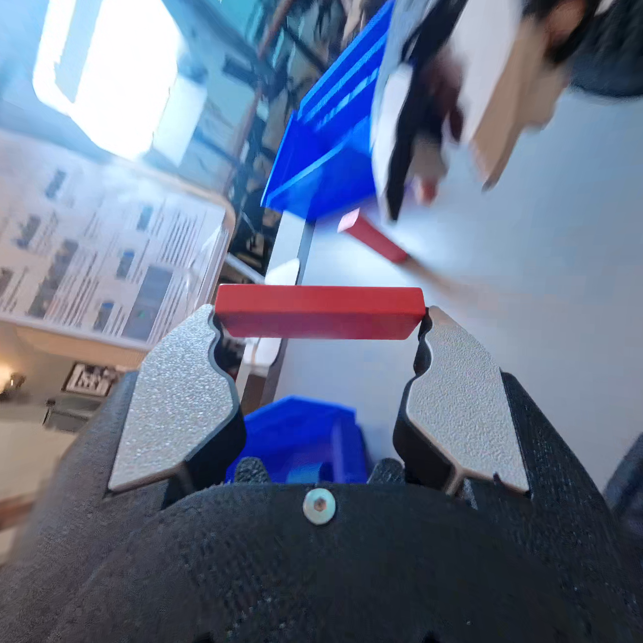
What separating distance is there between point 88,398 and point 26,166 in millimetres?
5963

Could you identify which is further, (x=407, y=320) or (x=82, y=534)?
(x=407, y=320)

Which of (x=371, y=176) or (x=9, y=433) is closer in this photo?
(x=371, y=176)

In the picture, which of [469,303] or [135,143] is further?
[135,143]

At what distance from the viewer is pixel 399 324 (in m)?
0.124

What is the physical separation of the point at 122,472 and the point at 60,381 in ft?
22.022

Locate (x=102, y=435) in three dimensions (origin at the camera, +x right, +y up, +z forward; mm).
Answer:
(-53, -28, 65)

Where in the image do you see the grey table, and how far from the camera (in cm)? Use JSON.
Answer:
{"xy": [521, 278], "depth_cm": 22.7}

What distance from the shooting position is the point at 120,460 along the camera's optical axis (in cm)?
6.0

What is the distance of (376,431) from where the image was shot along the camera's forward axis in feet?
0.957

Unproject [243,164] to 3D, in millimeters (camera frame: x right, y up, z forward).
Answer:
(-225, 454, 779)

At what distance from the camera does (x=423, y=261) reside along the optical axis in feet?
1.031

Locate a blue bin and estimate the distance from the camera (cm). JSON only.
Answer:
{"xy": [313, 167], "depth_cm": 40.0}

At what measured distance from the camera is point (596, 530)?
0.165 ft

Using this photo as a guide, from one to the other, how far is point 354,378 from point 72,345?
0.411m

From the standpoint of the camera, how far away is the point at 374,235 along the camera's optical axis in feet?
0.993

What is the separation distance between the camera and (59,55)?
15.30 inches

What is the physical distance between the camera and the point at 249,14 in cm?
467.7

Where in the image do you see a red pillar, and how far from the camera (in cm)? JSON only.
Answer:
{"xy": [374, 238], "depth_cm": 30.6}

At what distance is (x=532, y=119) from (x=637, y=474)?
0.613ft

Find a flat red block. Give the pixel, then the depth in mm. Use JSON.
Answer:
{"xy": [318, 311], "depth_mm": 116}
